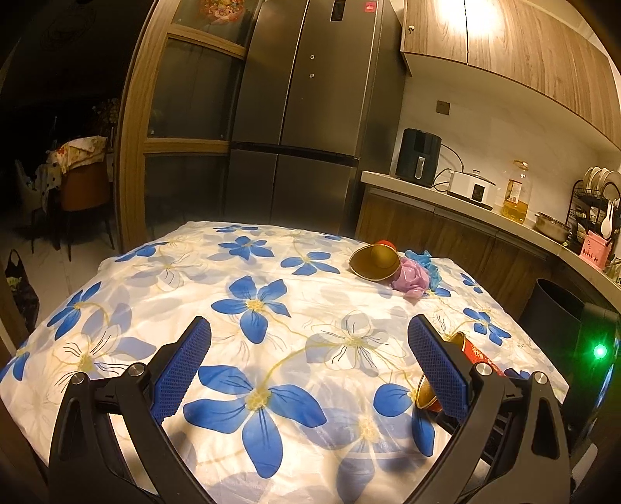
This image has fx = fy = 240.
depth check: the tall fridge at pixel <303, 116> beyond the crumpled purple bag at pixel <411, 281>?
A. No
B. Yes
B
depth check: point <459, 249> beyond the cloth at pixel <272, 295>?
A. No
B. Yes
B
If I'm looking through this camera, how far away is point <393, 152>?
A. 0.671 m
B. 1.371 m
B
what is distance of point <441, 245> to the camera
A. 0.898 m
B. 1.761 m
A
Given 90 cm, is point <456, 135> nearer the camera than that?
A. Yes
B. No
B
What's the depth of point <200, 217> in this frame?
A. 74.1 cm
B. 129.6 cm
B
